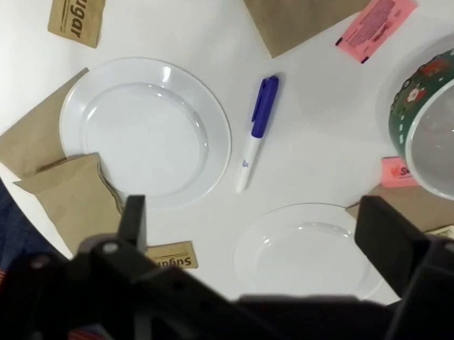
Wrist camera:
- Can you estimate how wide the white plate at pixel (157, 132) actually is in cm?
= 18.5
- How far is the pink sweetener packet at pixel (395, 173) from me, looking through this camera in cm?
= 41.2
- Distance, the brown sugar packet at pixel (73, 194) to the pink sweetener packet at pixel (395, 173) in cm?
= 36.1
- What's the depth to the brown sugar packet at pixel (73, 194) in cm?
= 47.6
